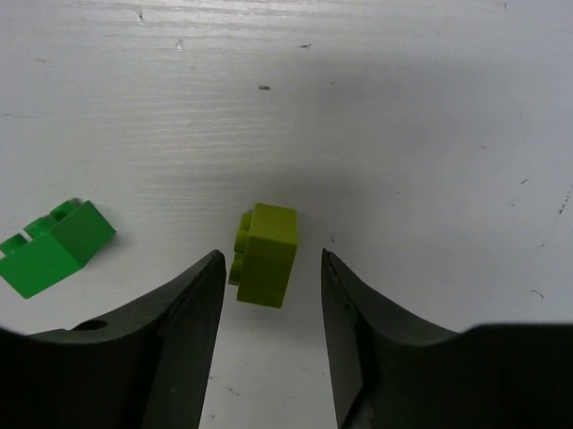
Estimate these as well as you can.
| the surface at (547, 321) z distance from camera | 19.6 centimetres |
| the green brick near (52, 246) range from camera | 14.1 centimetres |
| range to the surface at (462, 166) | 16.0 centimetres |
